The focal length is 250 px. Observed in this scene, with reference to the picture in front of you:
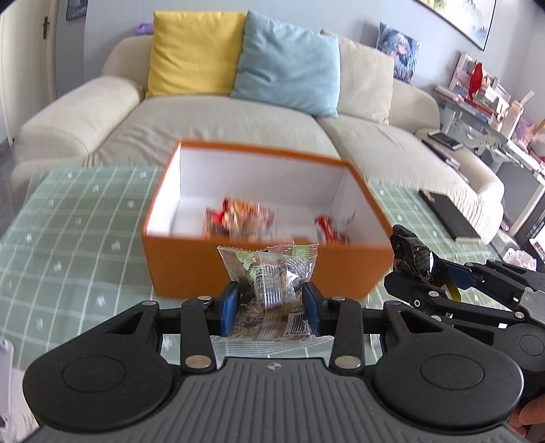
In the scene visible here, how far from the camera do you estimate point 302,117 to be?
0.872 meters

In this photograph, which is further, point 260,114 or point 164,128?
point 260,114

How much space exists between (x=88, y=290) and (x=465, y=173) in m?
1.427

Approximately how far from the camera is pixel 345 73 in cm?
95.1

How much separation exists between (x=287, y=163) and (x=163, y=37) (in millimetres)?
860

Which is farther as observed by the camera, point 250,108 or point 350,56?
point 350,56

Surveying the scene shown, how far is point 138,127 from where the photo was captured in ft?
1.978

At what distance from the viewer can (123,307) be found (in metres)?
0.265

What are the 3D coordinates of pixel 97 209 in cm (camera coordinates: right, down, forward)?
(-31.0, -3.2, 36.8)

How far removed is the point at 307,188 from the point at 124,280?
0.337 metres

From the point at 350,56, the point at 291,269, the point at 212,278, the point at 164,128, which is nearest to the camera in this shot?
the point at 291,269

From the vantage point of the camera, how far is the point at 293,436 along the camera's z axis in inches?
1.47

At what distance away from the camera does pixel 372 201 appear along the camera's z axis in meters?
0.351

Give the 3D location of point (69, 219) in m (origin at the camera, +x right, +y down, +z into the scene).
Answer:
(-0.354, -0.015, 0.336)

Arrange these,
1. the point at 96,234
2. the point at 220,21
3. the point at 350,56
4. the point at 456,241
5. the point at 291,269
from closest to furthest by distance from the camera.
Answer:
1. the point at 291,269
2. the point at 96,234
3. the point at 456,241
4. the point at 220,21
5. the point at 350,56

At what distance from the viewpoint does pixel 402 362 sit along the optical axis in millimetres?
55

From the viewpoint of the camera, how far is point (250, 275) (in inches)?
5.44

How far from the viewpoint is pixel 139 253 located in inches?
12.99

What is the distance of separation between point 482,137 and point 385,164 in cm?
117.8

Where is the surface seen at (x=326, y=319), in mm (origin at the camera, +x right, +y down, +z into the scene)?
(21, 38, 99)

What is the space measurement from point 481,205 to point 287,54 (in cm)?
106.2

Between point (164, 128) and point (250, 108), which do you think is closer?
point (164, 128)

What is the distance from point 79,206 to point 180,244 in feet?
0.999
